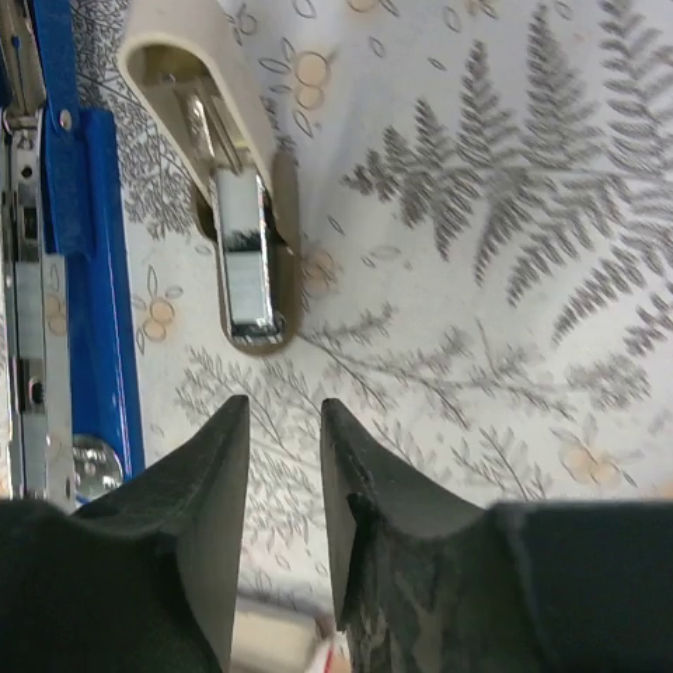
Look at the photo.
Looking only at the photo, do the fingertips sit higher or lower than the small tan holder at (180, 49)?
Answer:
The fingertips are lower in the photo.
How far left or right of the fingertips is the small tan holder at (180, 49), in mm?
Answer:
That's 21 mm to the left.
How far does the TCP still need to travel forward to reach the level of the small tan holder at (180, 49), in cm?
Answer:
Still 3.3 cm.
